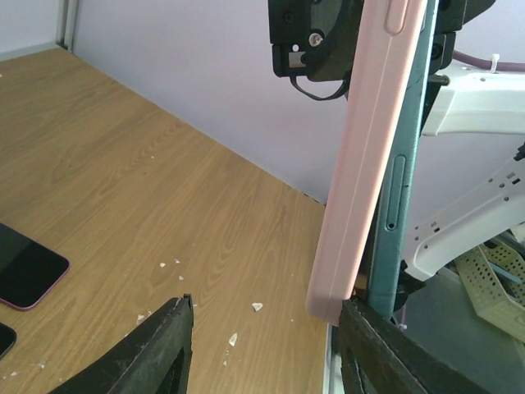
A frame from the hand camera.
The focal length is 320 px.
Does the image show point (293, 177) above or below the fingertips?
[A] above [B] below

[A]

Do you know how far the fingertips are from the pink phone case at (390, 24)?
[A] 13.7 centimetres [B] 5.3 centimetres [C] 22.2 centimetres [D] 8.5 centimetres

[D]

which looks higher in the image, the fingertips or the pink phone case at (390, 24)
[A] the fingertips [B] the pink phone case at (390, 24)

[B]

